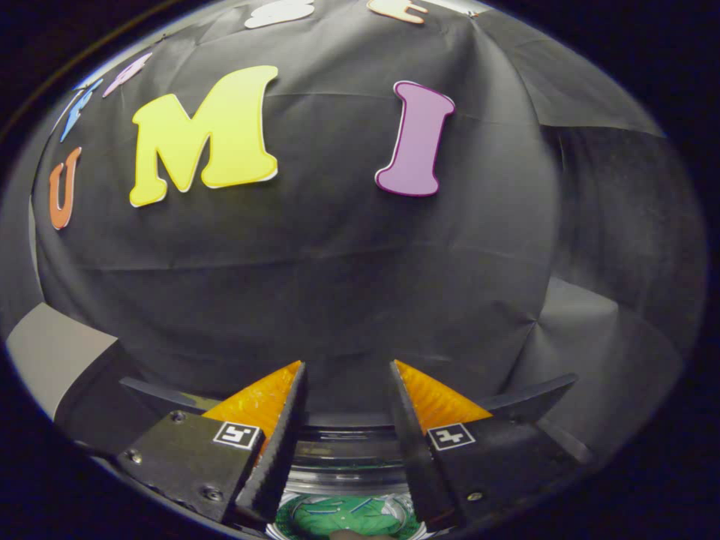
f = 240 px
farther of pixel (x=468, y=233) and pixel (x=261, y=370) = Pixel (x=261, y=370).
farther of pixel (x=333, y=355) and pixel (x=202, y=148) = Pixel (x=333, y=355).
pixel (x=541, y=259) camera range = 42.9 cm.
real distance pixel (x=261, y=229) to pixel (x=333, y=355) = 37.1 cm.
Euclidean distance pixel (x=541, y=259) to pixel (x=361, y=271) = 41.1 cm.
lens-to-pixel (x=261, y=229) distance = 42.1 cm.
